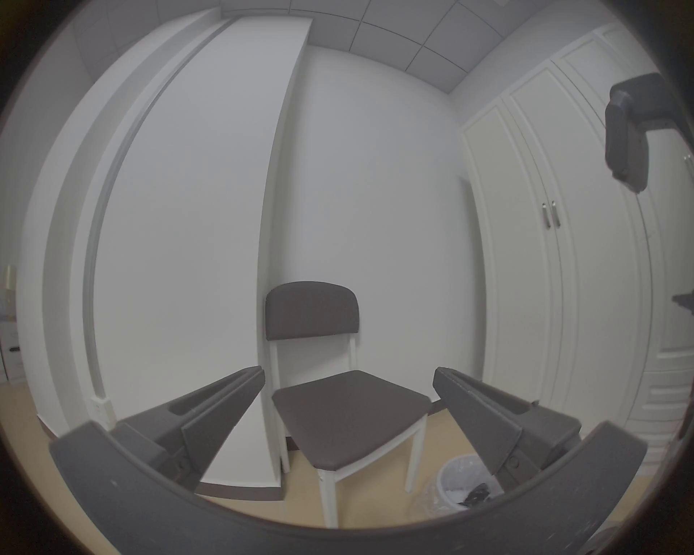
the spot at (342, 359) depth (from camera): 79.4 cm
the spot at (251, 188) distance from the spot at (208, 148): 23.0 cm
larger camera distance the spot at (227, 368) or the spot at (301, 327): The spot at (301, 327)
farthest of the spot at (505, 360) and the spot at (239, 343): The spot at (505, 360)
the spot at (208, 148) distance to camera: 43.5 cm
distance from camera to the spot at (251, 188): 47.5 cm
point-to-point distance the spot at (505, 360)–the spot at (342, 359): 80.9 cm
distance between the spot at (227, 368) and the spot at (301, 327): 27.6 cm
